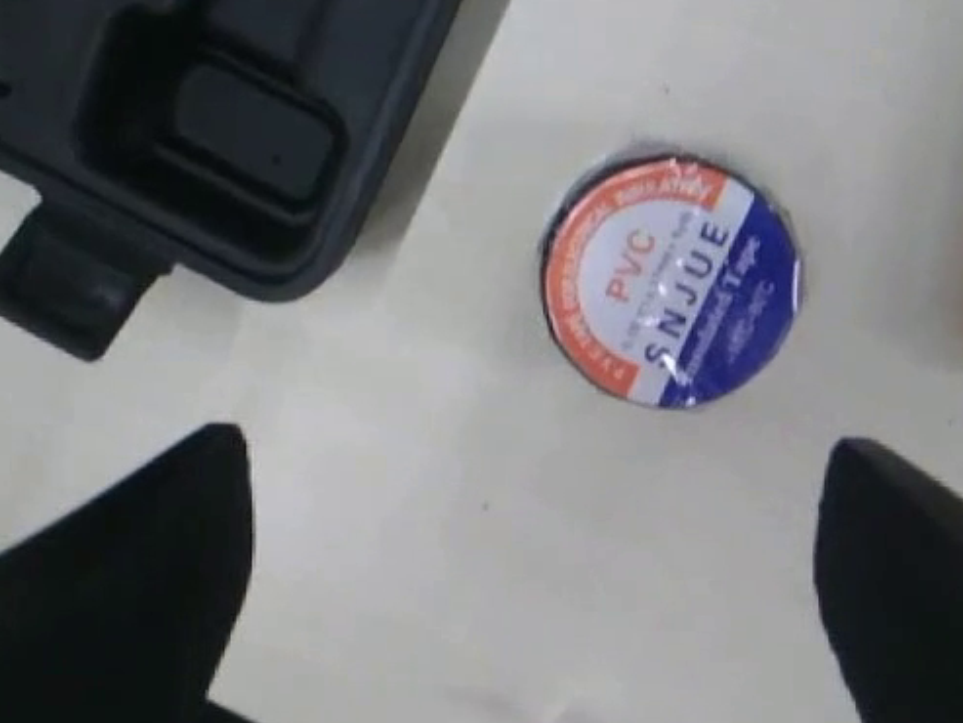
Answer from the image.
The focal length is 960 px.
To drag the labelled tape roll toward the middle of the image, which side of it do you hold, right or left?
left
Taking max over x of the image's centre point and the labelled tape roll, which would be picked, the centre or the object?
the object
